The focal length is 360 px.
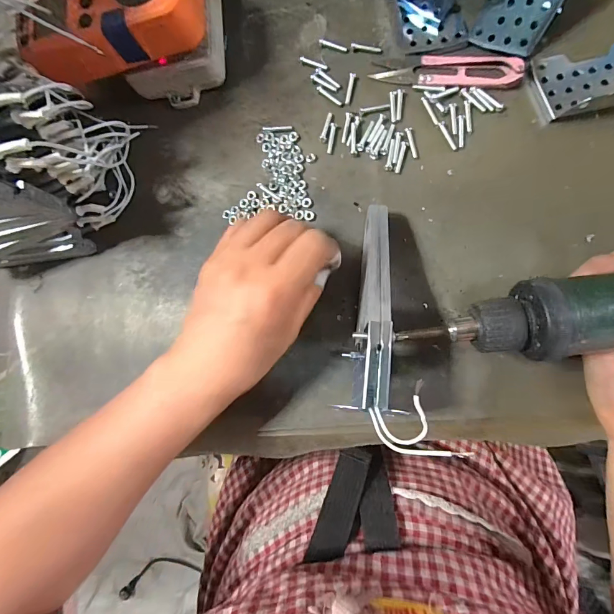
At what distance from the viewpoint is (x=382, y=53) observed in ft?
0.868

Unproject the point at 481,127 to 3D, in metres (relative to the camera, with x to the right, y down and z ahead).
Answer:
(0.124, -0.127, 0.248)

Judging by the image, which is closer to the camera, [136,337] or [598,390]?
[598,390]

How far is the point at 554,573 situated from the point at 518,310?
0.922ft

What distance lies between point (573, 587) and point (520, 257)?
0.984 feet

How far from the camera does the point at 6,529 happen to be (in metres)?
0.203

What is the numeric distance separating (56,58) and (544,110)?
13.26 inches

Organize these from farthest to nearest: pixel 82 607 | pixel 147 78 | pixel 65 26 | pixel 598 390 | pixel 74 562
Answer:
1. pixel 82 607
2. pixel 147 78
3. pixel 65 26
4. pixel 74 562
5. pixel 598 390

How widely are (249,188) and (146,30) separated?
0.114 metres

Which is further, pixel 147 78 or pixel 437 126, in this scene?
pixel 147 78

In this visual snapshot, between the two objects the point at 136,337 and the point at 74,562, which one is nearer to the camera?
the point at 74,562

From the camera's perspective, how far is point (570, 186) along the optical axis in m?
0.234

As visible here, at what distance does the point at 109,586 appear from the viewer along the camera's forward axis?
1.098 m

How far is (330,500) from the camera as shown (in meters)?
0.266

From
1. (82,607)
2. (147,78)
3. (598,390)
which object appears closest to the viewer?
(598,390)

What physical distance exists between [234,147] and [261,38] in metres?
0.090

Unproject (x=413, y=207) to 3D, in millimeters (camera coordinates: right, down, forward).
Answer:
(77, -72, 253)

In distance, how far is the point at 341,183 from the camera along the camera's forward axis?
265 mm

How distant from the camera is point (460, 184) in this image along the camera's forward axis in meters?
0.249

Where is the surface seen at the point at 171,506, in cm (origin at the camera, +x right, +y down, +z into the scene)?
(-38.6, 57.5, 105.3)

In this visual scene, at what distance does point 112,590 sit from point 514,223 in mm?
1434

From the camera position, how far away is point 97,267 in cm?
30.6

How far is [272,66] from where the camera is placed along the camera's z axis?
0.927 ft
